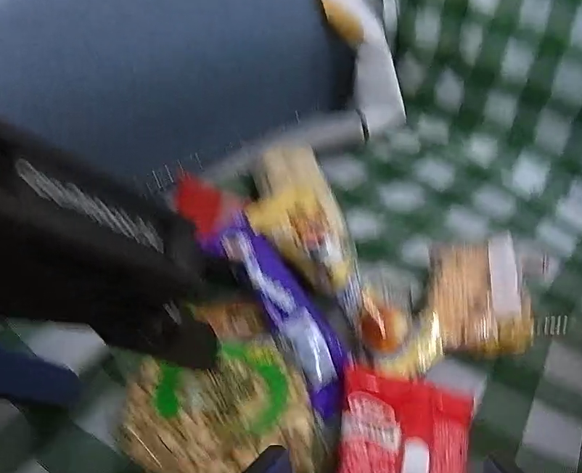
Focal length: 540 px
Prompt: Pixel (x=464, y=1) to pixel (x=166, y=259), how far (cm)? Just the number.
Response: 50.9

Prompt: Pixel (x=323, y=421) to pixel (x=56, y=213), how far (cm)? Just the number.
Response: 16.1

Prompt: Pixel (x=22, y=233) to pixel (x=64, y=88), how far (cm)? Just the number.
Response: 19.7

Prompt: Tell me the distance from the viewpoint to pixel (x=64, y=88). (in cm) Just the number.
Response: 27.0

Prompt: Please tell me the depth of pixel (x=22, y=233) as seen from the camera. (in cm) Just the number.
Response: 10.3

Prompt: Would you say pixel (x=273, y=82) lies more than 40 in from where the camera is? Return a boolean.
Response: false

